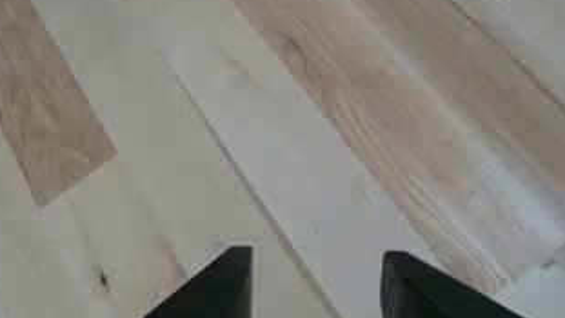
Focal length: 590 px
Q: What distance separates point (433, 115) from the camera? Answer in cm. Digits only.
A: 25.1
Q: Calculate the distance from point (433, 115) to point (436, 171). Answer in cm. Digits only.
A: 2.5
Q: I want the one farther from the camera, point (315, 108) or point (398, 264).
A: point (315, 108)
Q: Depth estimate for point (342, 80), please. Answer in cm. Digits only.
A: 26.7
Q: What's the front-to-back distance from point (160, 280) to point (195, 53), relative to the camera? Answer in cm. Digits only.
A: 3.8
